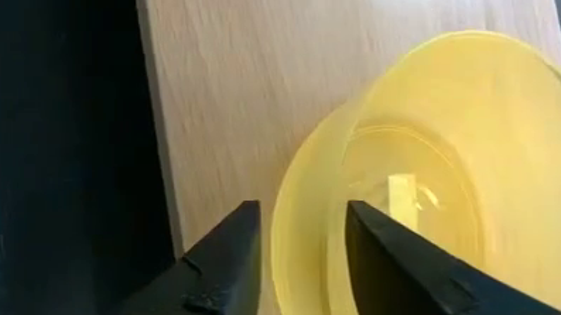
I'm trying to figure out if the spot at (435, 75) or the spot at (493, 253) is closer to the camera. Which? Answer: spot at (435, 75)
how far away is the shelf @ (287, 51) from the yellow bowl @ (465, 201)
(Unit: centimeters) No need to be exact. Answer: 9
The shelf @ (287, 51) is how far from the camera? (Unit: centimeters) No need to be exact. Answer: 15
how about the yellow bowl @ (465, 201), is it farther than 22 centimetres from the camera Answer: No
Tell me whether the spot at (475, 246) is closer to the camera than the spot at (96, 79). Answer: Yes
